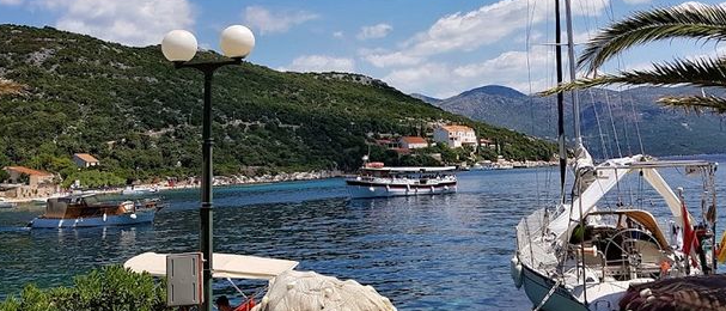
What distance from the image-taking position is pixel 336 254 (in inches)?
1243

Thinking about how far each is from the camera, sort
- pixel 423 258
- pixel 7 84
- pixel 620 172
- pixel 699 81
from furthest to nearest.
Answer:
pixel 423 258
pixel 620 172
pixel 7 84
pixel 699 81

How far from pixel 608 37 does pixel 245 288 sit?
18.4m

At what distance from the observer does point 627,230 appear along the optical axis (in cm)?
1231

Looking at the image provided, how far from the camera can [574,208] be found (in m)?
16.6

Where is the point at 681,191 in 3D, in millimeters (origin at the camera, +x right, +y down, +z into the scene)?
(5996, 688, 12143)

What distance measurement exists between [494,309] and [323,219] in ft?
115

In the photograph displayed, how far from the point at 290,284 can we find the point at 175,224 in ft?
161

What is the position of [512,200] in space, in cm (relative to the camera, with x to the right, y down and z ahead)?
(1436, 431, 6258)

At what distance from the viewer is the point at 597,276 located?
39.9 ft

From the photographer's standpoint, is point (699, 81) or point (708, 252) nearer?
point (699, 81)

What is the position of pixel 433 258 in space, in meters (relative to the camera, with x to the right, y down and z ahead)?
(3.10, 4.53, 28.71)

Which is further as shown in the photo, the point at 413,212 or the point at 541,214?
the point at 413,212

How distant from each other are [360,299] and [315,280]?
1.36ft

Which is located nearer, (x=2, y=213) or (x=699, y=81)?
(x=699, y=81)

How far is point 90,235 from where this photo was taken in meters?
47.1

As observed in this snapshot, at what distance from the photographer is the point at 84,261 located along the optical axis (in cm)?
3299

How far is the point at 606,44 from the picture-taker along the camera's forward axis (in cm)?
654

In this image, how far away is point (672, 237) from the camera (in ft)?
48.4

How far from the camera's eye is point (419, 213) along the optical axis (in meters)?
55.3

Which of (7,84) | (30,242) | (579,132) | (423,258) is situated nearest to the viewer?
(7,84)

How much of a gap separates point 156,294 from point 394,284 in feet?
55.2

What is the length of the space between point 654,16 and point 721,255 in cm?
665
